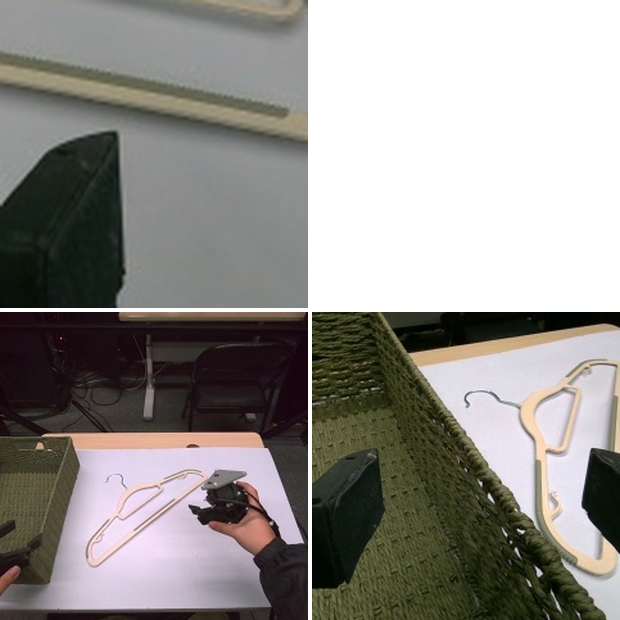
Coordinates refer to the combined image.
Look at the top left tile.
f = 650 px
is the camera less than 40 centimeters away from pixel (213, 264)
yes
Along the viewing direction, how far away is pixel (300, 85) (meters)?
Pixel (300, 85) sits about 0.272 meters away.
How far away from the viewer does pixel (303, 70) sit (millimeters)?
276 millimeters, roughly.
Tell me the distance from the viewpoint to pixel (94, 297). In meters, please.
It's 0.086 meters away.
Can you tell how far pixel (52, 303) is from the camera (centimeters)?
Around 7.3 centimeters.
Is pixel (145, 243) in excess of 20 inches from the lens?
no
